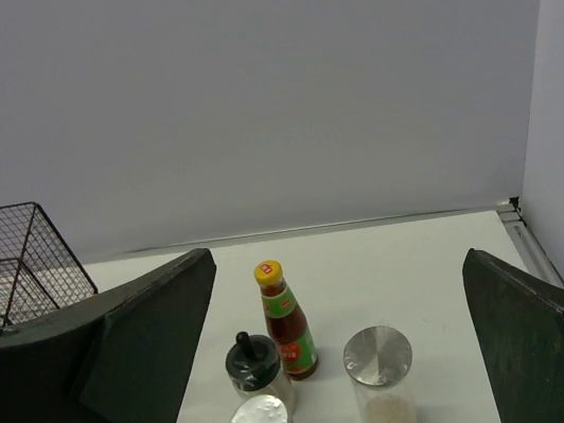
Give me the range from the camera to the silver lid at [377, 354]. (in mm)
408mm
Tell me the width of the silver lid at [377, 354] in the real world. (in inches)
2.6in
